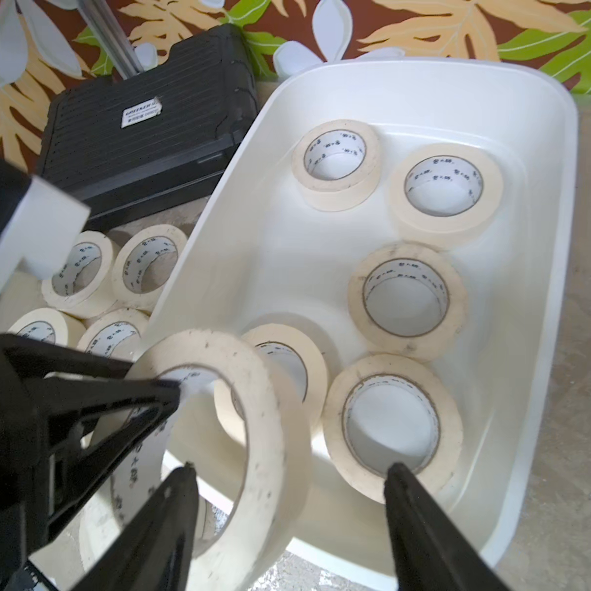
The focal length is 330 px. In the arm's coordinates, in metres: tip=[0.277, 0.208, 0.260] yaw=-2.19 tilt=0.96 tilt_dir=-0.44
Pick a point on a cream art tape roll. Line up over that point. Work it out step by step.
Cream art tape roll: at (444, 193)
Spot straight below the gripper: (349, 482)
Offset right in the picture ≈ 0.136 m
Offset up in the picture ≈ 0.292 m
Picture right, in the arm's axes = (cos(yaw), sin(yaw)) = (cos(-2.19), sin(-2.19)) = (-0.580, -0.814)
Picture up, in the arm's axes = (-sin(yaw), cos(yaw)) = (0.814, -0.580)
Move = offset right * picture right + offset up * picture up = 0.136 * (-0.580, -0.814) + 0.292 * (0.814, -0.580) = (0.159, -0.280) m
Goal = tip + move = (0.277, 0.208) + (0.159, -0.280) = (0.436, -0.072) m
Distance to move = sqrt(0.159^2 + (-0.280)^2) = 0.322 m
Lined up to begin with (within 0.02 m)? 0.322 >= 0.02, so no
